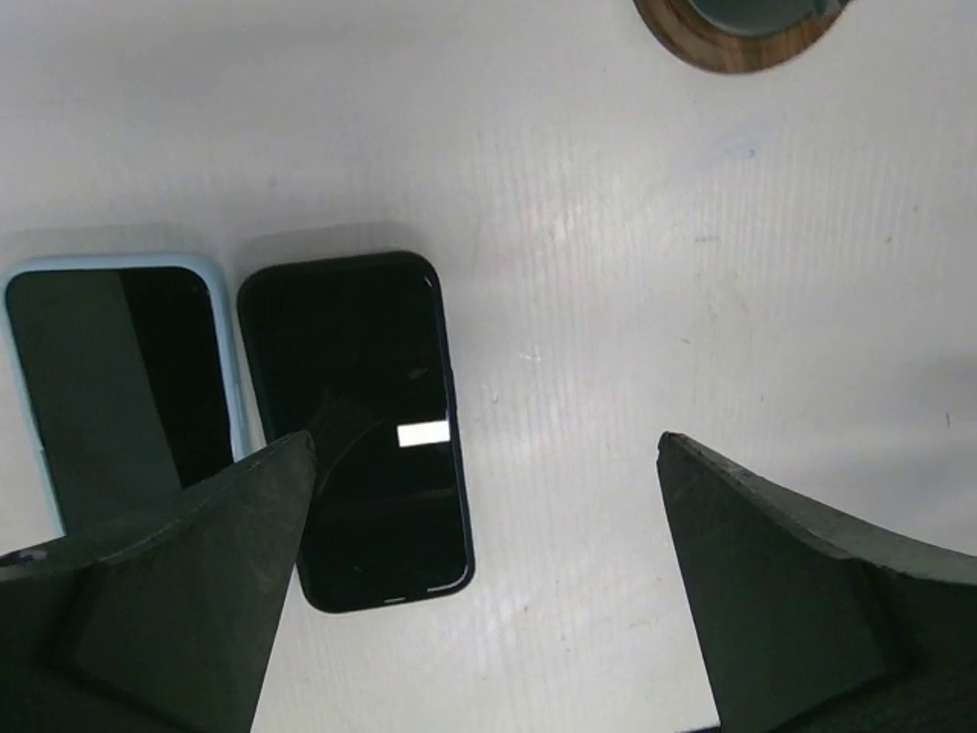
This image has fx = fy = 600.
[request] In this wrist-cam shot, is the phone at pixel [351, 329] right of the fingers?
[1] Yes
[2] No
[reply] 2
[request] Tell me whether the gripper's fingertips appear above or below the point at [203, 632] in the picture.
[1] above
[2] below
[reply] 1
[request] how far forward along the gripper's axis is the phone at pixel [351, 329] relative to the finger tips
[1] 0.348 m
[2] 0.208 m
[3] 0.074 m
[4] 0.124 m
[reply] 3
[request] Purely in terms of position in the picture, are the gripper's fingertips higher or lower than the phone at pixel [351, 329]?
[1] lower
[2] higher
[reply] 1
